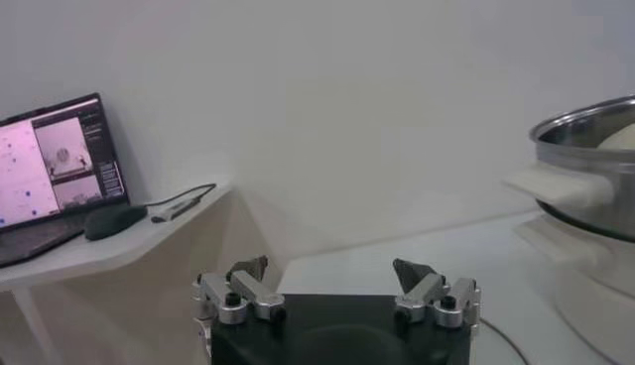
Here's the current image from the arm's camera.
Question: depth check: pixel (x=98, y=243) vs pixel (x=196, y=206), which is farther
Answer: pixel (x=196, y=206)

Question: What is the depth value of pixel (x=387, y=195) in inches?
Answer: 26.7

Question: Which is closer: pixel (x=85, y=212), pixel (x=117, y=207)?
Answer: pixel (x=117, y=207)

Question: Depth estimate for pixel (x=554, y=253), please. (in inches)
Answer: 11.2

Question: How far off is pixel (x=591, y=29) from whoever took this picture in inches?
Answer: 22.0

